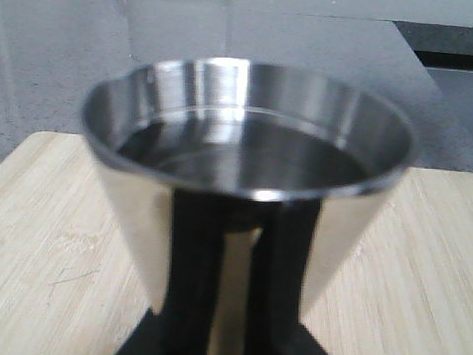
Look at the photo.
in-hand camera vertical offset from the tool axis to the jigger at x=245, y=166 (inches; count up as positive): 1.7
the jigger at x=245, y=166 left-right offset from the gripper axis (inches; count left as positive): -0.2
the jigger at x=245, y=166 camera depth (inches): 3.6
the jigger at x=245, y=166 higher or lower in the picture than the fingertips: higher
